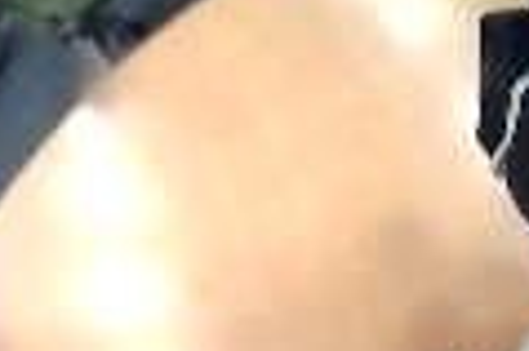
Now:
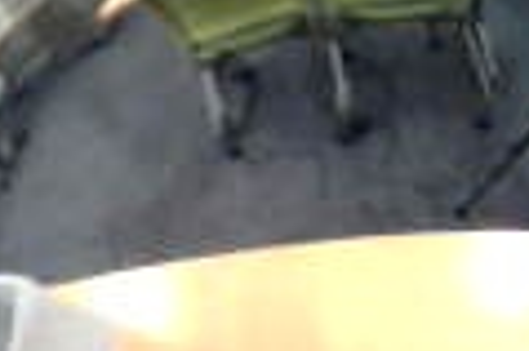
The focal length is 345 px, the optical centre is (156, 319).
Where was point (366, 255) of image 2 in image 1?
[118, 98]
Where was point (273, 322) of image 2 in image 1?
[42, 265]
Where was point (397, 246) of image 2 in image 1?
[156, 55]
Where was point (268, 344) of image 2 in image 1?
[45, 300]
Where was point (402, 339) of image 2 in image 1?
[205, 196]
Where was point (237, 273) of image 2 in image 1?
[6, 221]
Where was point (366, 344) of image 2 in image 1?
[150, 236]
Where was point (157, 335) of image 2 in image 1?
out of view
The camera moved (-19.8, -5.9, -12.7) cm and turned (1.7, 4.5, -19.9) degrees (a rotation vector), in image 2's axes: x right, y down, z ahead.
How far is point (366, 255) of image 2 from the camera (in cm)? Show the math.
Same point in image 1: (118, 98)
Lens distortion: too large to triangulate
Estimated depth ≈ 30.3 cm
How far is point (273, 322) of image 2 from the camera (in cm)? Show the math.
Same point in image 1: (42, 265)
Lens distortion: small
Corrected for the turn = (42, 265) rotated by (-1.7, -4.5, 19.9) degrees = (37, 233)
Shift in x = 37 - 273 = -236 px
Pixels from centre = 37 - 156 = -119 px
Depth = (focal length * move right - pixels from centre * move ahead) / shift = (345 * (-19.8) - (-119) * (-12.7)) / (-236) = (-6831 - 1511.3) / (-236) = -8342.3 / (-236) = 35.3 cm
